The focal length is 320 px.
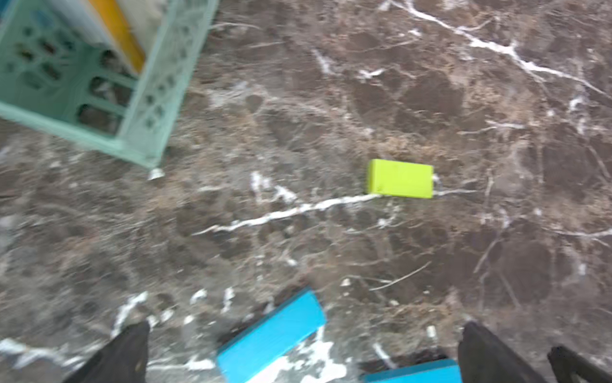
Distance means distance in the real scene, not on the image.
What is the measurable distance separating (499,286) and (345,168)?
0.638ft

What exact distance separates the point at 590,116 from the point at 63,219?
0.547m

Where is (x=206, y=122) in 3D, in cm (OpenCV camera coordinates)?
(-8.9, -5.9, 28.5)

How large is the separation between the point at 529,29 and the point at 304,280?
0.367 m

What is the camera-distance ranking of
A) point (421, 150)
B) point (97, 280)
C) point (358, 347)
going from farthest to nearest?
point (421, 150) → point (358, 347) → point (97, 280)

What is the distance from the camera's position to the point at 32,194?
0.256 meters

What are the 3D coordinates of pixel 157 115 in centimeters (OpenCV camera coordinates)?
(-10.8, -5.2, 23.2)

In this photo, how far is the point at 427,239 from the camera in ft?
1.062

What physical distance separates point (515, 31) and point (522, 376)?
40.1 cm

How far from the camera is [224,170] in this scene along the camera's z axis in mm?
287

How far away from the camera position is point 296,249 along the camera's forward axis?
29.8 centimetres

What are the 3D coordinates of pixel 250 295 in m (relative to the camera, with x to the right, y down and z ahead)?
(-0.048, 0.083, 0.289)

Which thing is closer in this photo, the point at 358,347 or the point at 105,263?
the point at 105,263

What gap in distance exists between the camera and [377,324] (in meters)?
0.310

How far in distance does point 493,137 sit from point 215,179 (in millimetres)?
291

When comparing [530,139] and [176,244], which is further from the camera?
[530,139]

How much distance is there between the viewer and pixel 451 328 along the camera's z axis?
325 mm

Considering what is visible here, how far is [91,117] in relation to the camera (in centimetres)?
26.4

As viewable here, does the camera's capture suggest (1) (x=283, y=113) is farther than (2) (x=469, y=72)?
No

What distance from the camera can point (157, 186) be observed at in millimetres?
275

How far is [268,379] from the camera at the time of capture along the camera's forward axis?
290 mm

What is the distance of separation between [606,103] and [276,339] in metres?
0.448

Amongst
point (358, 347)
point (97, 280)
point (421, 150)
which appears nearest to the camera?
point (97, 280)
